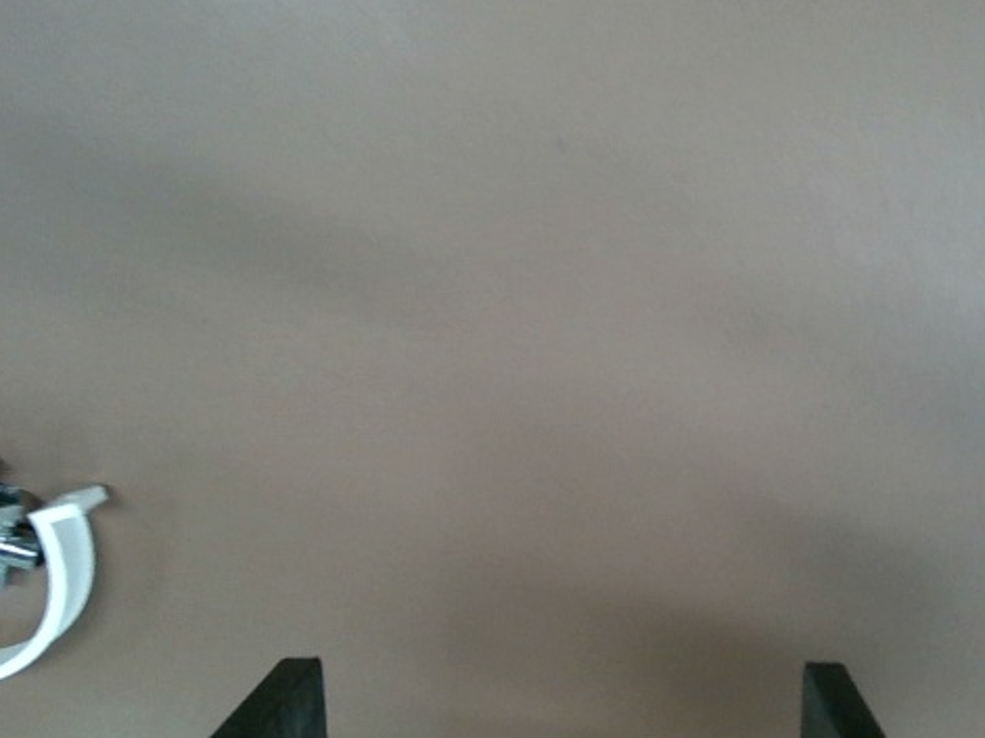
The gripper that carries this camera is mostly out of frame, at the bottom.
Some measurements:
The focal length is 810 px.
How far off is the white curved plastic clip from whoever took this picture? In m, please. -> 0.420 metres
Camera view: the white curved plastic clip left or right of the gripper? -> left
